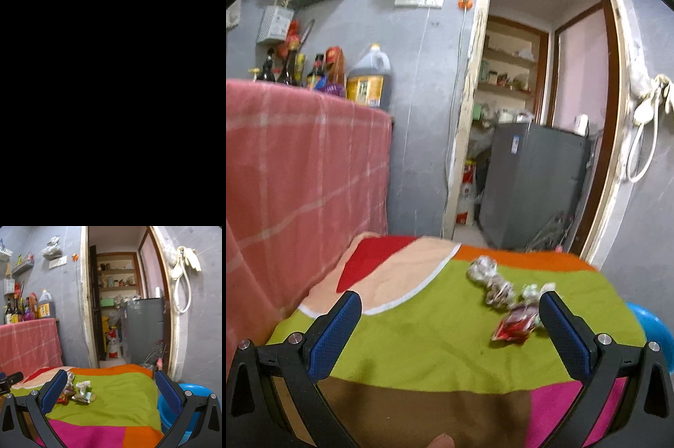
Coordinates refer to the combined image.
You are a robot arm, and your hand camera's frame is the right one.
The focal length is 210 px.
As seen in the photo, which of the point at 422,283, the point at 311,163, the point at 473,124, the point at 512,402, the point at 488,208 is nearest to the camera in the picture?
the point at 512,402

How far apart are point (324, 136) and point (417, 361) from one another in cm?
27.6

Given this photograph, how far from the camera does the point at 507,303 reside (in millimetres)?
241

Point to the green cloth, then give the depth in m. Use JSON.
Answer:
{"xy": [429, 345], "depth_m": 0.185}

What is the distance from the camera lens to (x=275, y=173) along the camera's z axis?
142mm

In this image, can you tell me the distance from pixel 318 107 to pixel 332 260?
0.229 metres

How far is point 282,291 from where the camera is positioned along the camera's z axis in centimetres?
17.3

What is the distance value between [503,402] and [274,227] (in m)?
0.268

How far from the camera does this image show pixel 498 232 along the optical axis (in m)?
1.297

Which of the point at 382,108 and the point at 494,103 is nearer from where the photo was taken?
the point at 382,108

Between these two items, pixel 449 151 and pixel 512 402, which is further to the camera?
pixel 449 151

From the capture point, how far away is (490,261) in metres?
0.305

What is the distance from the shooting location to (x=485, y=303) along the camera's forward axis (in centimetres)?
26.5

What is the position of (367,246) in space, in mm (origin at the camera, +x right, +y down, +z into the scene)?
(-140, 37, 339)

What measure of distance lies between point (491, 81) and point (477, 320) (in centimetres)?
205.7

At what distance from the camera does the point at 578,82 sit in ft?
3.668

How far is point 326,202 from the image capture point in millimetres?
260

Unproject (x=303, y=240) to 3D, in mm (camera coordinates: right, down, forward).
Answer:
(-179, 18, 213)
